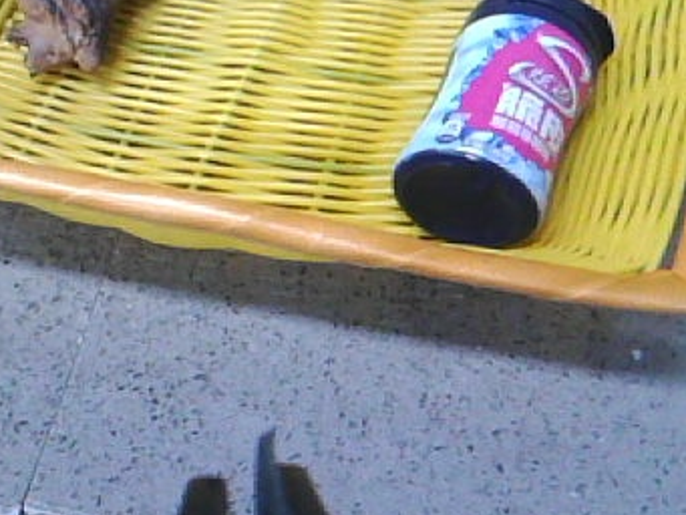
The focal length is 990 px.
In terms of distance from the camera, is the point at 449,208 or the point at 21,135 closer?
the point at 449,208

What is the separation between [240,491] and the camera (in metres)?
0.10

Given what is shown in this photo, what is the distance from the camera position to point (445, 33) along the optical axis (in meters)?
0.39

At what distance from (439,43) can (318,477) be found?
179 millimetres

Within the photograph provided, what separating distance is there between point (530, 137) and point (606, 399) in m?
0.09

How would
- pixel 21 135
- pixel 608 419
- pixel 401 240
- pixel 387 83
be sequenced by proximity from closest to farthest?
pixel 401 240 < pixel 608 419 < pixel 21 135 < pixel 387 83

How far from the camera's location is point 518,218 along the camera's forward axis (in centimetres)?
31.2

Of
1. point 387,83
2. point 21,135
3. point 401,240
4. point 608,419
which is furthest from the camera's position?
point 387,83

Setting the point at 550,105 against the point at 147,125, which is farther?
the point at 147,125

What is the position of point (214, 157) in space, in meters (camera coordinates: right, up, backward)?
(-0.046, 0.035, -0.349)

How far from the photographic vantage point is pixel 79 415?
0.30 m

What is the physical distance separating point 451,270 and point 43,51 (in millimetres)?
174

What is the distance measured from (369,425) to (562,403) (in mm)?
61

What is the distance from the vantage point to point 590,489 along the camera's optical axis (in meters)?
0.30

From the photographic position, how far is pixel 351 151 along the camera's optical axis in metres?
0.36

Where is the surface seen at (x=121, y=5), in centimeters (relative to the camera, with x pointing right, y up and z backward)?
(-8.6, 9.8, -38.1)

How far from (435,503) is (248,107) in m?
0.16

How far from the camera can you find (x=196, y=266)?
334 mm

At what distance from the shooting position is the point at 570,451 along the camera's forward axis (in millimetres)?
309

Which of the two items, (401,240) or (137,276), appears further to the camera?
(137,276)

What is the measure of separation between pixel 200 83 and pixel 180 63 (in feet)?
0.04

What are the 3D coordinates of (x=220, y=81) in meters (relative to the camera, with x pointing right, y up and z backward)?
(-0.046, 0.066, -0.368)

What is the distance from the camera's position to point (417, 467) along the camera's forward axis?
30.2cm
